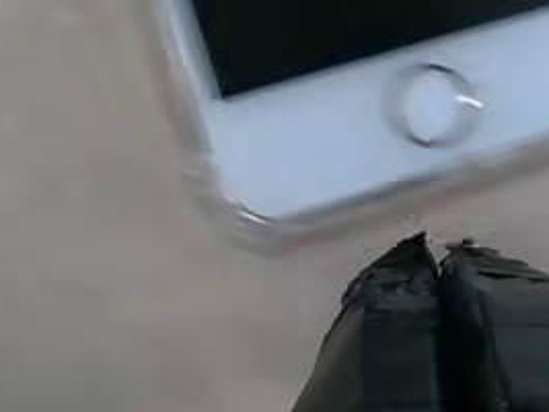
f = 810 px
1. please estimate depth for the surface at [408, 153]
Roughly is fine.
11 centimetres
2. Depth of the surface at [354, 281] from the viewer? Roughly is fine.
11 centimetres
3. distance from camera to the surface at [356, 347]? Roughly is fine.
7 centimetres
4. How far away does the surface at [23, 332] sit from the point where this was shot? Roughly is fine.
11 centimetres
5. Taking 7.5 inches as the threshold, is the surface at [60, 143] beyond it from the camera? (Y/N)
N
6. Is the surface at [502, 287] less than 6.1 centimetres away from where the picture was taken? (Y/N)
N
